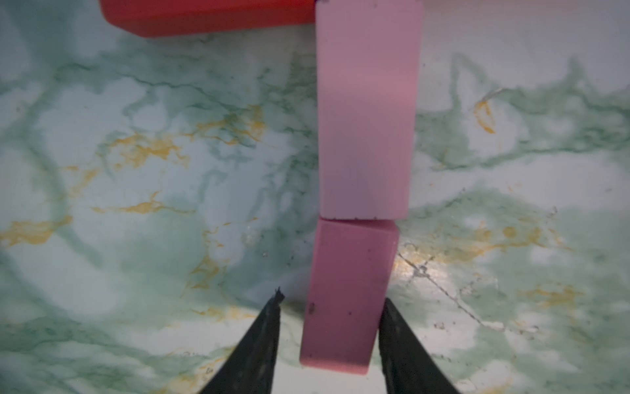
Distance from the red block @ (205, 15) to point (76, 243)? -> Estimated: 107 mm.
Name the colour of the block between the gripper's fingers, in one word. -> Pink
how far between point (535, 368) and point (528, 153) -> The distance is about 99 mm.
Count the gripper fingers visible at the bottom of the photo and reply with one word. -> Two
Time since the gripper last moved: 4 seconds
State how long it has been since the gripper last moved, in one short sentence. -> It has been 4 seconds since the gripper last moved.
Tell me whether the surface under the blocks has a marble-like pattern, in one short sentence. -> Yes, the surface has a marble-like pattern.
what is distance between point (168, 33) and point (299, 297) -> Around 106 mm.
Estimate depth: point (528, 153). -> Somewhere near 83 mm.
